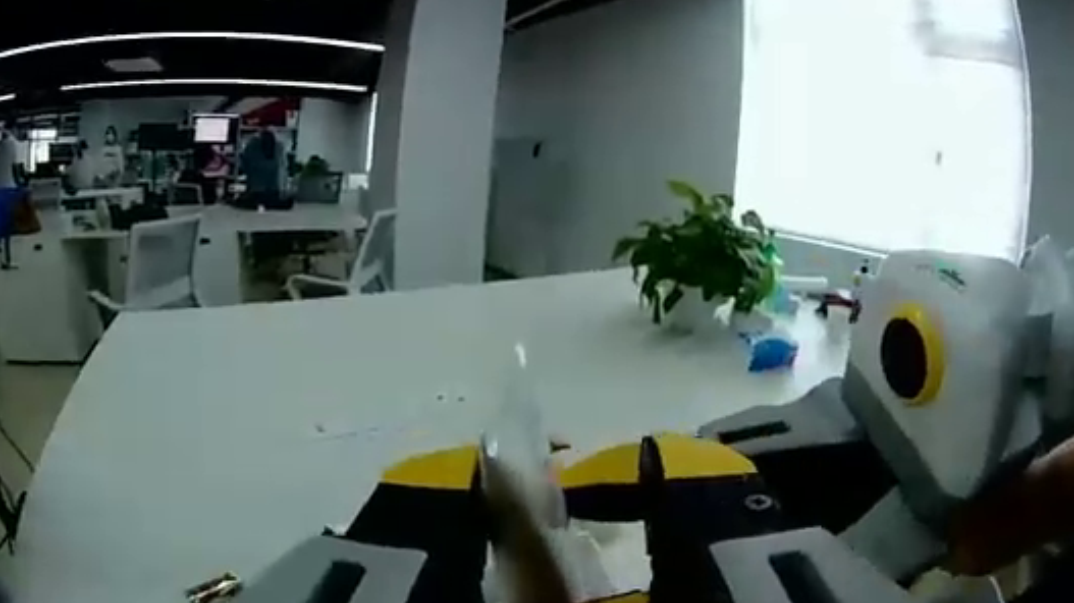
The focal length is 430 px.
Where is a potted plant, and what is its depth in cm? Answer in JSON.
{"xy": [704, 257], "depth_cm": 93.9}
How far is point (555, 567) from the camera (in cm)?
9.1
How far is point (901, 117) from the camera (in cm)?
167.4
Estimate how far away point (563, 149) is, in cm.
351.1
